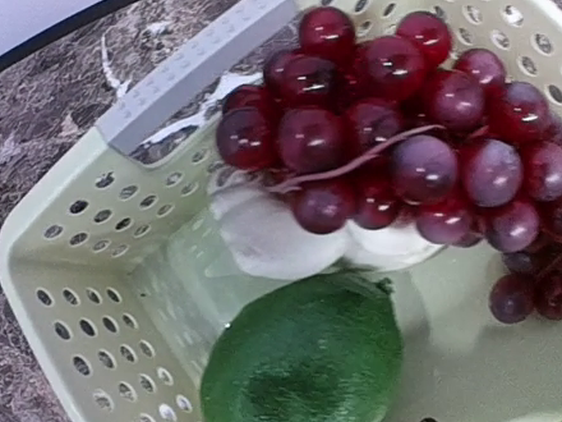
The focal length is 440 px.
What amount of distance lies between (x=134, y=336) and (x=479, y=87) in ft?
0.552

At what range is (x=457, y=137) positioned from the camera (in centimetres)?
12.9

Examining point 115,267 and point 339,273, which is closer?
point 339,273

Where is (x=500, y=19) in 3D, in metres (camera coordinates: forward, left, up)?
(0.136, -0.080, 0.070)

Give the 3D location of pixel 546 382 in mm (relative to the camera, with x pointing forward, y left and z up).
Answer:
(165, -122, -78)

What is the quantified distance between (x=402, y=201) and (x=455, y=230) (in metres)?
0.020

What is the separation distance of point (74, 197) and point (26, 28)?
0.717 ft

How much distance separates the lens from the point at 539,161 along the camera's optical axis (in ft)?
0.403

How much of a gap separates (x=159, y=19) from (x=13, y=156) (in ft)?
0.422

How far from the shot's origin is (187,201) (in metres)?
0.199

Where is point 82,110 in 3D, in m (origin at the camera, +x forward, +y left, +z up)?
(0.241, 0.119, 0.061)

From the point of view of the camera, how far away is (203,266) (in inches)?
8.12

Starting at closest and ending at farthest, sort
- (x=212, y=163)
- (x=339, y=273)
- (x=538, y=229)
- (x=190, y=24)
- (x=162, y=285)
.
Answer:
1. (x=538, y=229)
2. (x=339, y=273)
3. (x=212, y=163)
4. (x=162, y=285)
5. (x=190, y=24)

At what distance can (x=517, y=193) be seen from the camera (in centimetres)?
12.6

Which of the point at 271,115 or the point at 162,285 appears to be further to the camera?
the point at 162,285

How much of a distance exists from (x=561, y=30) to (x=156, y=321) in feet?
0.688

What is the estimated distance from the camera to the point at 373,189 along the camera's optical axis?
134 mm

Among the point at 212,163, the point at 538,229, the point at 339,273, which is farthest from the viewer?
the point at 212,163

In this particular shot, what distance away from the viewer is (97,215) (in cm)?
16.5

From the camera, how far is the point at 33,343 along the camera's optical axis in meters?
0.128

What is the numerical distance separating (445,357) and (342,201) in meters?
0.099

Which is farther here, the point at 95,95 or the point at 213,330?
the point at 95,95

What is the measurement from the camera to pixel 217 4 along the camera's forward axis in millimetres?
236
